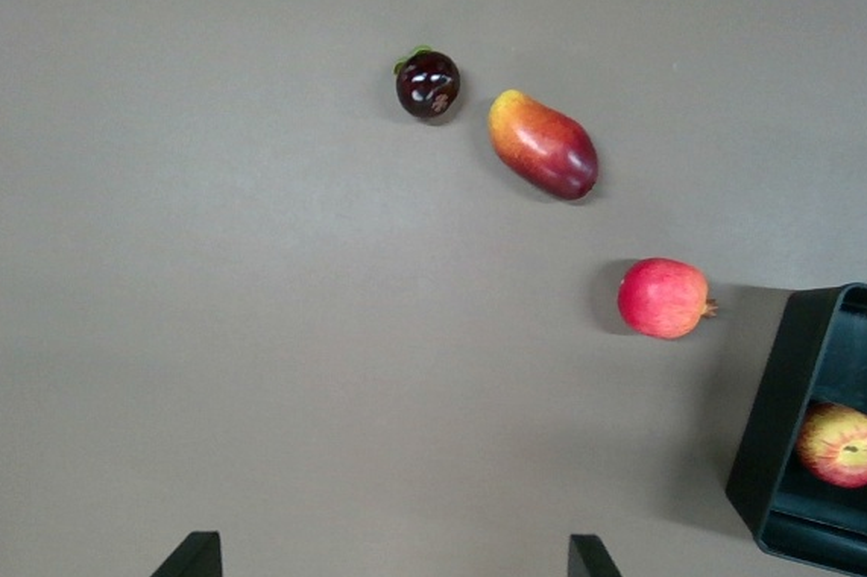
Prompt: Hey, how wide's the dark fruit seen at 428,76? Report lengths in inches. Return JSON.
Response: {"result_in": 2.4}

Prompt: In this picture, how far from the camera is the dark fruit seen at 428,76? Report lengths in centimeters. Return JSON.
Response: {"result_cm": 53.9}

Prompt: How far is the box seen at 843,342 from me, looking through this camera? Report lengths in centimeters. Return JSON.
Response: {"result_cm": 57.1}

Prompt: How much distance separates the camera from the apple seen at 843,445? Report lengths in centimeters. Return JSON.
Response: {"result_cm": 52.1}

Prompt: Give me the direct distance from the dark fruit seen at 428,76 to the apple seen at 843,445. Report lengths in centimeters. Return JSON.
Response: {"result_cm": 50.0}

